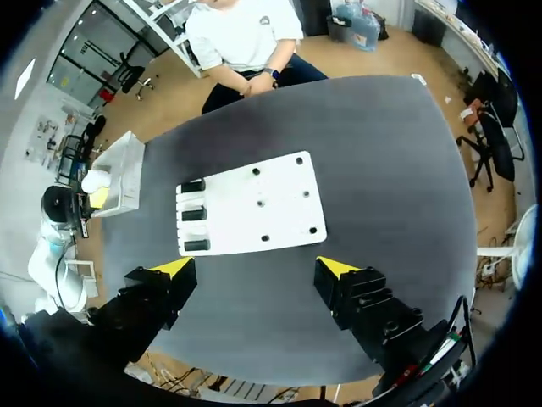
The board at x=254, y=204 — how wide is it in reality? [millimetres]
Around 161 millimetres across.
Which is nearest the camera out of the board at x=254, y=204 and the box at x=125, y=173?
The board, it seems.
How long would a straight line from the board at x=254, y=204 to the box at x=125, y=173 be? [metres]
They're about 0.384 metres apart.
